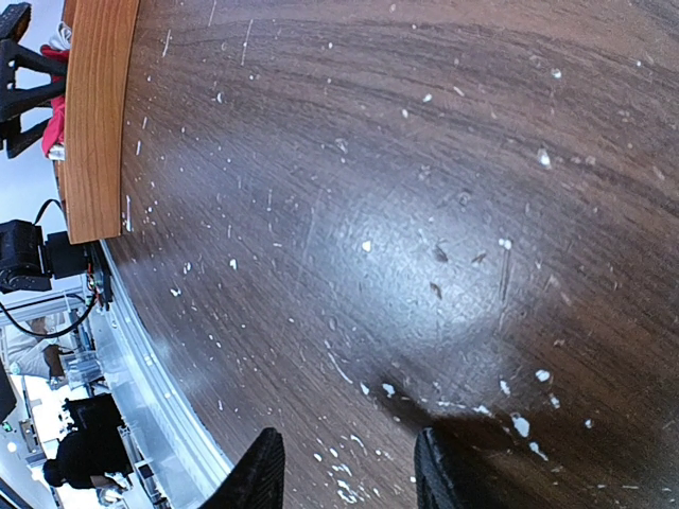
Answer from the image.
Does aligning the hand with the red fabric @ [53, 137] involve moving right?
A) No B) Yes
A
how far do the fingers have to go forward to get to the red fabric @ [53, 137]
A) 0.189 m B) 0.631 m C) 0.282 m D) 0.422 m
A
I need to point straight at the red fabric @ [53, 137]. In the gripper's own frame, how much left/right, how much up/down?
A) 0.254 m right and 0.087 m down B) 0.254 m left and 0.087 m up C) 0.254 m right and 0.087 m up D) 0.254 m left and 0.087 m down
B
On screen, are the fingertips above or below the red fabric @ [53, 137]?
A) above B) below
B
